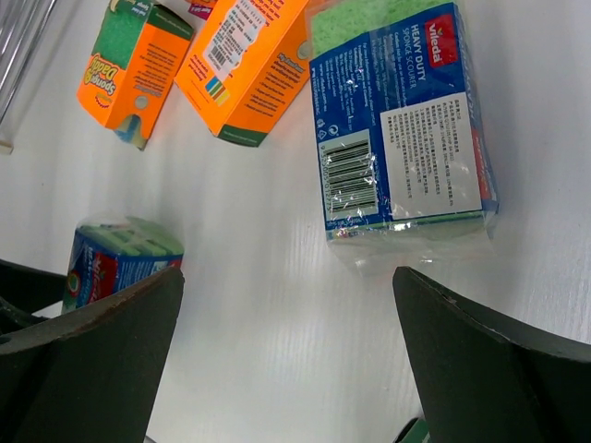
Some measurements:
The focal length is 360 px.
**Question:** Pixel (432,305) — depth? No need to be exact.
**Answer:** About 11 cm.

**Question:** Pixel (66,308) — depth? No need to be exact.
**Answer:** About 32 cm.

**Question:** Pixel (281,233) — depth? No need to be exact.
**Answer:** About 27 cm.

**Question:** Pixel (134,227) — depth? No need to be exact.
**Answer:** About 34 cm.

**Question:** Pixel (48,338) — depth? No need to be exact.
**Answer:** About 8 cm.

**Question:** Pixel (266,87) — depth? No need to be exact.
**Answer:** About 24 cm.

